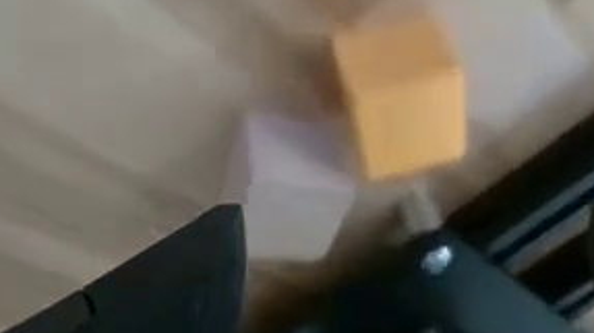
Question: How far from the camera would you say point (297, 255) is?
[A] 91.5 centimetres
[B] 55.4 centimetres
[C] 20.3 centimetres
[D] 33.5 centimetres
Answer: [C] 20.3 centimetres

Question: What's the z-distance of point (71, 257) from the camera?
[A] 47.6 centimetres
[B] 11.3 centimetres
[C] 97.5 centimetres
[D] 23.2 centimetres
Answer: [D] 23.2 centimetres

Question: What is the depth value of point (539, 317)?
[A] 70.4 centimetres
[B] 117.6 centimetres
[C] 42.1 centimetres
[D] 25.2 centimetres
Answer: [D] 25.2 centimetres

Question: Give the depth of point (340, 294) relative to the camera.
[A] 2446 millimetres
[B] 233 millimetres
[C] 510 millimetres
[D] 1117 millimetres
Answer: [B] 233 millimetres

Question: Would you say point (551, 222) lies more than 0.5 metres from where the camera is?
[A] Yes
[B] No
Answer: [B] No

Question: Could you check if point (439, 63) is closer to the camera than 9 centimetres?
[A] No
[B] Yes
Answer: [A] No

